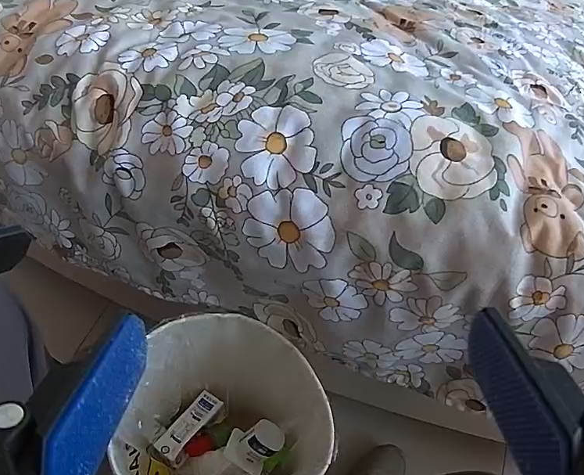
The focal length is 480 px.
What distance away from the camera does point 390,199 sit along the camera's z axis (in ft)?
1.291

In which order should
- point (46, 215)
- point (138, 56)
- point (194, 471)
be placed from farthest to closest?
point (194, 471) → point (46, 215) → point (138, 56)

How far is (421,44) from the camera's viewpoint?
565mm

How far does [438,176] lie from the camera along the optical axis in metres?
0.395

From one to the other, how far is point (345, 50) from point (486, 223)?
24.7 cm

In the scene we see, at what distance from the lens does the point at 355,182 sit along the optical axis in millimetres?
402

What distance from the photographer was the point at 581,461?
0.237ft

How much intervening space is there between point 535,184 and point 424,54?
22.9cm

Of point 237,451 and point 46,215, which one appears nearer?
point 46,215

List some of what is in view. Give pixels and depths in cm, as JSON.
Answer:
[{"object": "white bottle", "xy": [266, 438], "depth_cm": 61.5}]

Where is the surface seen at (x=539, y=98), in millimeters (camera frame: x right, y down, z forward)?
(314, -170, 531)

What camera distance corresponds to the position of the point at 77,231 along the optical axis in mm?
546

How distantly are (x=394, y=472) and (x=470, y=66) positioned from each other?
608 millimetres

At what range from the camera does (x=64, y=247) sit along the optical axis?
1.881 feet

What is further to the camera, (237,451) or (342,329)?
(237,451)

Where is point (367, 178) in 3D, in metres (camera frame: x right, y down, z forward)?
(0.063, -0.050, 0.399)

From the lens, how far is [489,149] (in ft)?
1.354

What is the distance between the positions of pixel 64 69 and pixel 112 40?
6.2 centimetres
